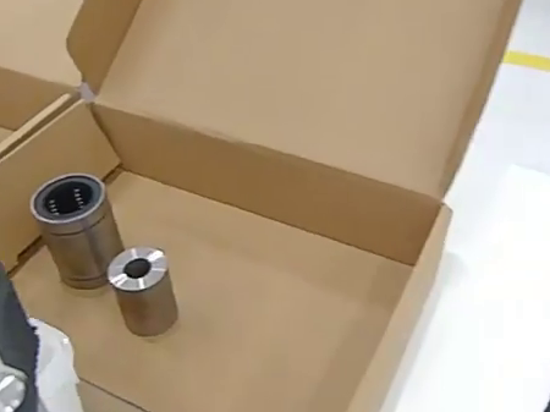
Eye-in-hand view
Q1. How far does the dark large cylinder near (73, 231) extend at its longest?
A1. Approx. 3.3 in.

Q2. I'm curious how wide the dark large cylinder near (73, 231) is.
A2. Approx. 1.8 in.

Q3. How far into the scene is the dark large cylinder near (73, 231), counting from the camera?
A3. Approx. 15.4 in.

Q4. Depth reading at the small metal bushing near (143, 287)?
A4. Approx. 14.7 in.

